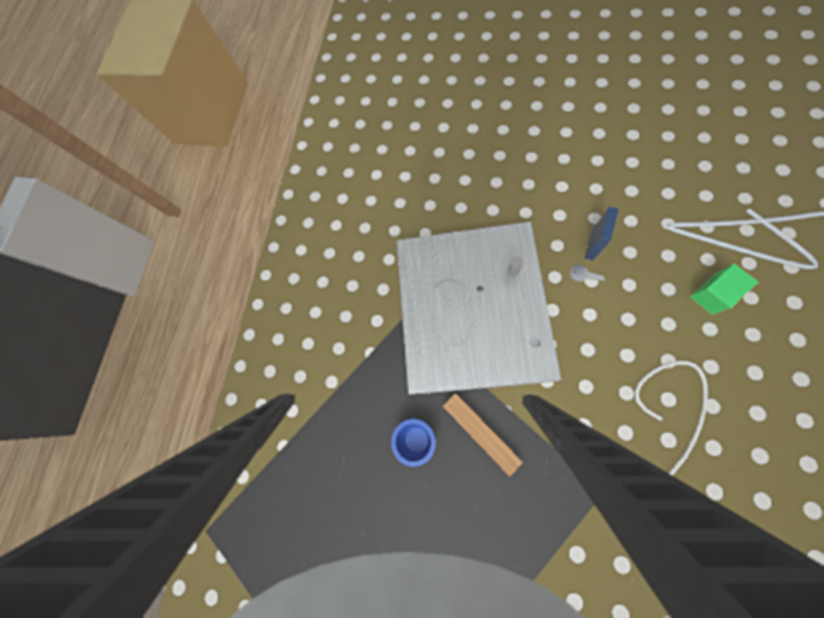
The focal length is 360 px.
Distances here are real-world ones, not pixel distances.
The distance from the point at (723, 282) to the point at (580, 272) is 142 mm.
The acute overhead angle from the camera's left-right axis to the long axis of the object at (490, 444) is 46 deg.
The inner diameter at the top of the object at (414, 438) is 39 mm.
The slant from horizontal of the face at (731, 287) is 0 deg.
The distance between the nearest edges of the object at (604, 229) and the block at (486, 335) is 61 mm.
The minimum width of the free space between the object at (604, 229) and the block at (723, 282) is 114 mm.
